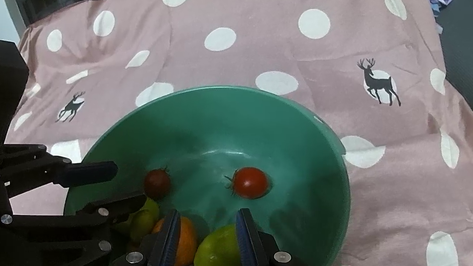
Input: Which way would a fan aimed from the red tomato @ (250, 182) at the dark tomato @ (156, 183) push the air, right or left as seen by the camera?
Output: left
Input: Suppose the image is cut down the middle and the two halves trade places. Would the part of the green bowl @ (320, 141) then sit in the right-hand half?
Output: no
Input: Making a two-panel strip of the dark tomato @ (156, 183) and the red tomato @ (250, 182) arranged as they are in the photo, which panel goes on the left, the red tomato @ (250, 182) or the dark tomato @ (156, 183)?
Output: the dark tomato
